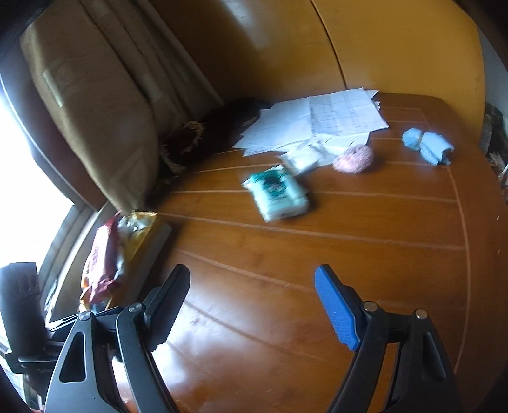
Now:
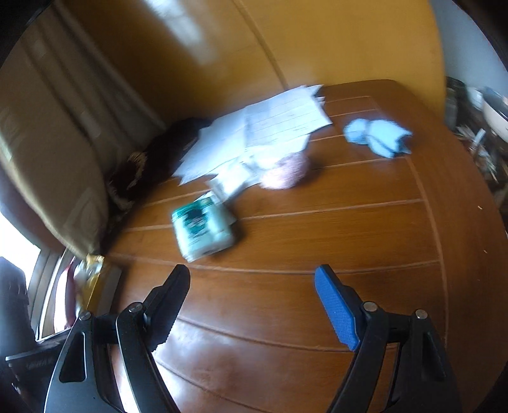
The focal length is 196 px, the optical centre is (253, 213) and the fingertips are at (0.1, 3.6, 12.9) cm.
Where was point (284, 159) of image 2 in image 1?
[354, 148]
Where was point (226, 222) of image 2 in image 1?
[303, 192]
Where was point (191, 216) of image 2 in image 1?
[269, 182]
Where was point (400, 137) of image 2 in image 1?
[445, 150]
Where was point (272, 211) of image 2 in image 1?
[343, 189]
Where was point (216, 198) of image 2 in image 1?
[288, 171]
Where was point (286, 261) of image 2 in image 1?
[354, 230]
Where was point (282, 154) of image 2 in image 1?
[347, 144]
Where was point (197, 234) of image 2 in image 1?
[276, 197]
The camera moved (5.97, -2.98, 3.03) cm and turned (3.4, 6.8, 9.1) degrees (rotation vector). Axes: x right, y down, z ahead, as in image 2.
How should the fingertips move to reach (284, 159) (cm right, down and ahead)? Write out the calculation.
Same point in image 1: (354, 148)
Lens distortion: too large to triangulate
Depth ~ 21.3 cm
Right of the camera ~ 3.5 cm
Down from the camera ~ -6.1 cm
From the fingertips = (right, down, depth) - fingertips = (3.5, -6.1, 21.3) - (0.1, 3.6, 12.9) = (3.4, -9.7, 8.4) cm
Would closing now pinch that exact spot? no
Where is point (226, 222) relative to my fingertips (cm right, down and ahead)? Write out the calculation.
Same point in image 1: (303, 192)
Lens distortion: small
Corrected for the turn = (303, 192) rotated by (-3.4, -6.8, -9.1) degrees = (276, 198)
Disparity in x = 276 - 226 = 50 px
Pixels from centre = 276 - 253 = 23 px
Depth = (focal length * move right - pixels from centre * move ahead) / disparity = (196 * 5.97 - 23 * 3.03) / 50 = (1170.12 - 69.69) / 50 = 1100.43 / 50 = 22.0 cm
Right of the camera = (x - centre x) * depth / focal length = (226 - 253) * 22.0 / 196 = -3.0 cm
Down from the camera = (y - centre y) * depth / focal length = (222 - 213) * 22.0 / 196 = 1.0 cm
From the fingertips = (right, down, depth) - fingertips = (-3.0, 1.0, 22.0) - (0.1, 3.6, 12.9) = (-3.1, -2.6, 9.1) cm
Would closing now pinch that exact spot? no
